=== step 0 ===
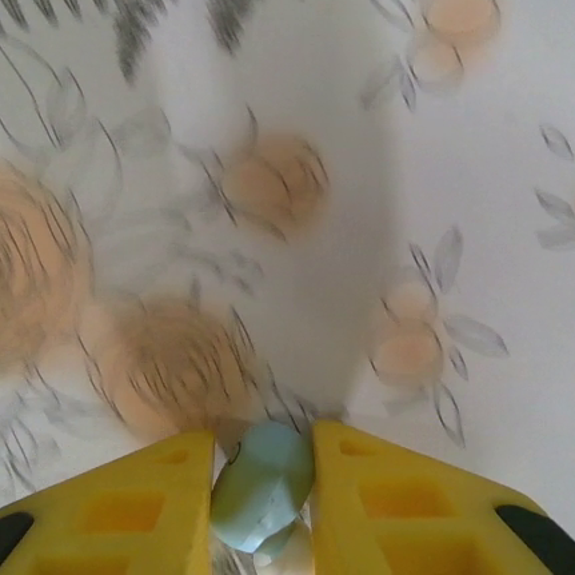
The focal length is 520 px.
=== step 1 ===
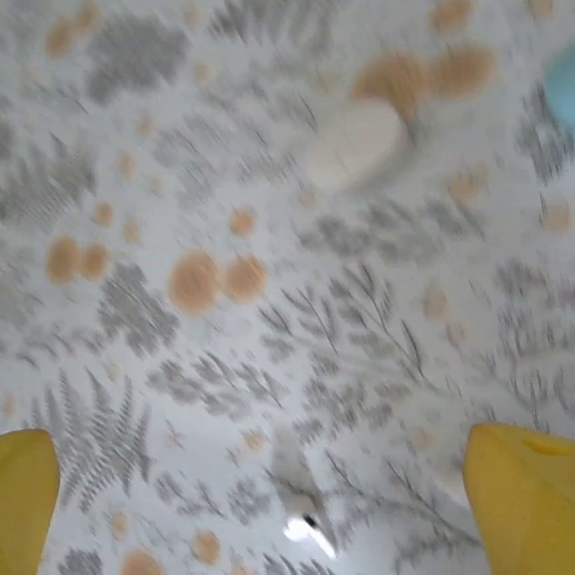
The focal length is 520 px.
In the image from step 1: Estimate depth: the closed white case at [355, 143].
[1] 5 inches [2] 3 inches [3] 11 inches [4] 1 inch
[3] 11 inches

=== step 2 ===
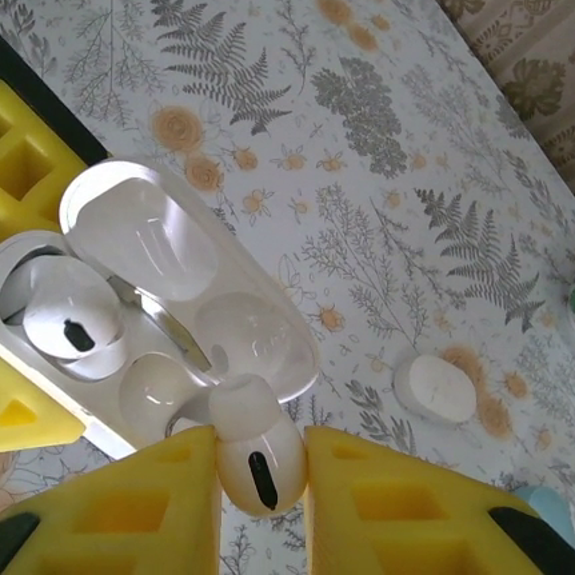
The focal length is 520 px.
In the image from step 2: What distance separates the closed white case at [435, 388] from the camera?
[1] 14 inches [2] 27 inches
[1] 14 inches

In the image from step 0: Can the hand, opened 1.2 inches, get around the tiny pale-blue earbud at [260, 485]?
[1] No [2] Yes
[2] Yes

